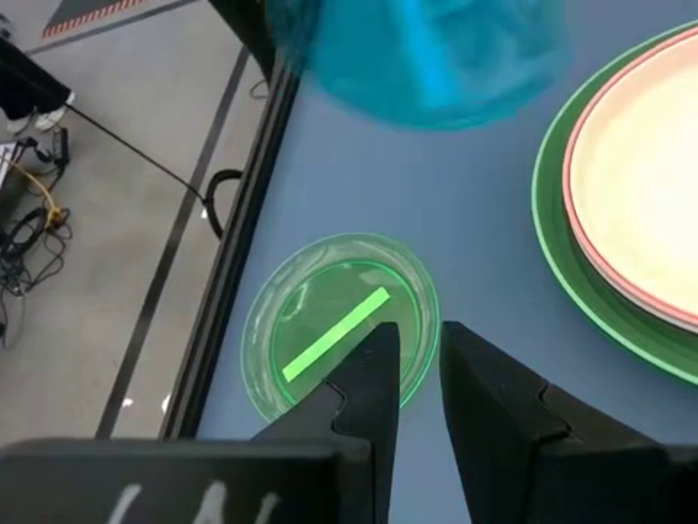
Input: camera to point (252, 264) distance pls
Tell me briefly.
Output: Approximately 434 millimeters.
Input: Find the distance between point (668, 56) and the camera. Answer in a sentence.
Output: I'd say 278 millimeters.
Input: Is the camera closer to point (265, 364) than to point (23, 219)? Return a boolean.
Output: True
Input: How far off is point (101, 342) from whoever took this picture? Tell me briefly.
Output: About 1829 millimeters from the camera.
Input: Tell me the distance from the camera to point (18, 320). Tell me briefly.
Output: Close to 2119 millimeters.
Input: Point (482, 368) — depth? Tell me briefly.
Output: 78 millimeters, roughly.
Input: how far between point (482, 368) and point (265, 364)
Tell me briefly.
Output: Straight line: 317 millimeters.
